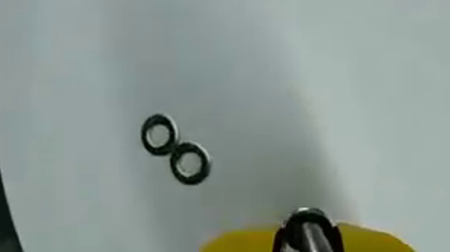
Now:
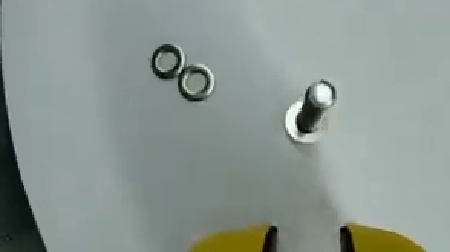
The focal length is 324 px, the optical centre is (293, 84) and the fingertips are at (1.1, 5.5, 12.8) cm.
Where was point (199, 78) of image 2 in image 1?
[193, 158]
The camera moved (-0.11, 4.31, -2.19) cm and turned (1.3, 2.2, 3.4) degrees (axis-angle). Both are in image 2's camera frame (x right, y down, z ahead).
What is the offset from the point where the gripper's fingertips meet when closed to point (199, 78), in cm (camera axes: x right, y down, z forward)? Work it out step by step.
In image 1: (193, 158)
Lens distortion: small
Corrected for the turn = (193, 158) rotated by (-1.3, -2.2, -3.4) degrees = (183, 173)
Parallax in y = 173 − 78 = 95 px
Pixels from centre = 173 − 84 = 89 px
Depth = (focal length × move down − pixels from centre × move ahead) / parallax = (324 × 4.31 − 89 × (-2.19)) / 95 = (1396.44 − (-194.91)) / 95 = 1591.35 / 95 = 16.8 cm
Right of the camera ≈ -5.1 cm
Down from the camera ≈ -0.3 cm
From the fingertips = (right, down, depth) − fingertips = (-5.1, -0.3, 16.8) − (1.1, 5.5, 12.8) = (-6.2, -5.8, 4.0) cm
Between the fingers? no
